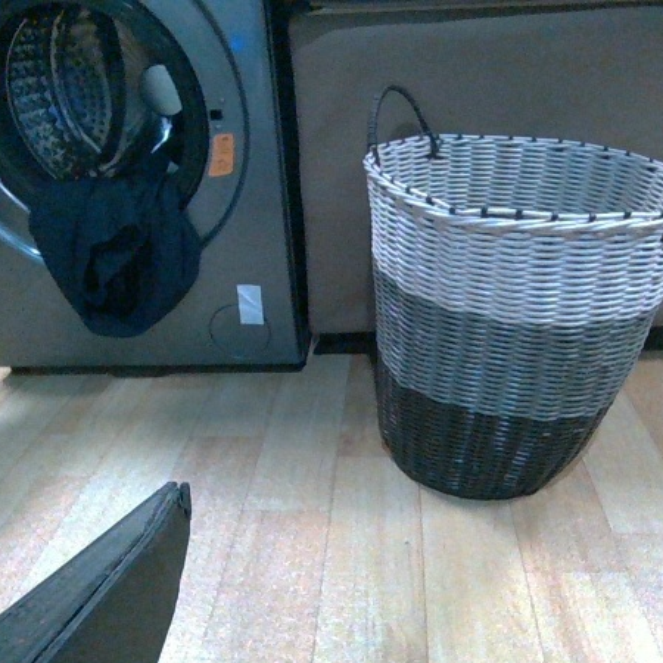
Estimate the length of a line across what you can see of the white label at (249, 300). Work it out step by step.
Physical span ≈ 7.1 cm
Edges: (248, 285), (253, 325)
Apparent span = √((253 - 248)² + (325 - 285)²) = 40 px
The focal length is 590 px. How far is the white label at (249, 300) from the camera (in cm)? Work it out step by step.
Depth = focal length × physical span / apparent span = 590 × 7.1 / 40 = 104.7 cm
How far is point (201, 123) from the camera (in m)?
0.877
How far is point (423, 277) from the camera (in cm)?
69.1
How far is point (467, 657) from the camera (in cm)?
62.6
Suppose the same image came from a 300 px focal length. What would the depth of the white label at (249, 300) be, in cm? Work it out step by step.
Depth = focal length × physical span / apparent span = 300 × 7.1 / 40 = 53.2 cm
